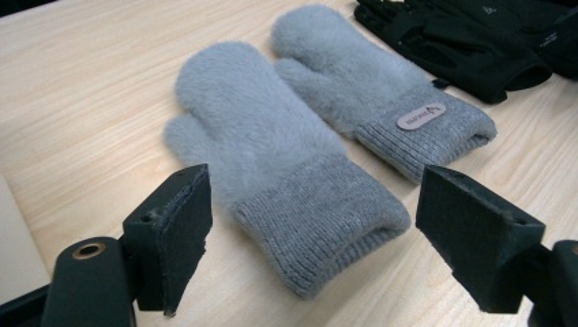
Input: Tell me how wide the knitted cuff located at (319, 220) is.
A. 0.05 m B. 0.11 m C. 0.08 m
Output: C. 0.08 m
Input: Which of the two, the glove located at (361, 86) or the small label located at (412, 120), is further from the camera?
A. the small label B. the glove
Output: B. the glove
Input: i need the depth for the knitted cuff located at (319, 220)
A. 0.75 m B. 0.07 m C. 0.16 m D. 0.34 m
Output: C. 0.16 m
